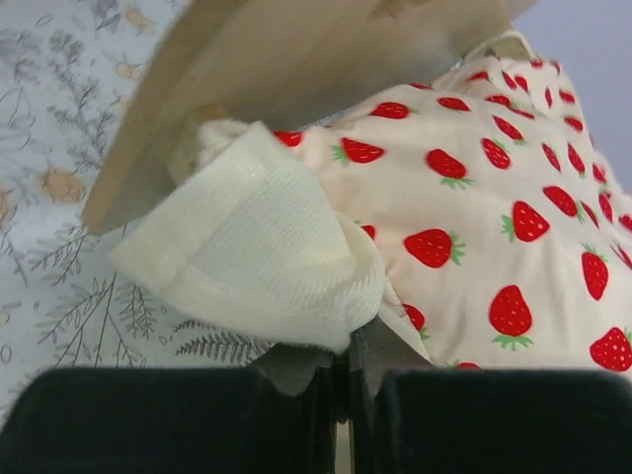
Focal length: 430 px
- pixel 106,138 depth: 262 millimetres.
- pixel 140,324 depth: 236 millimetres.
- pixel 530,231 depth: 149 millimetres.
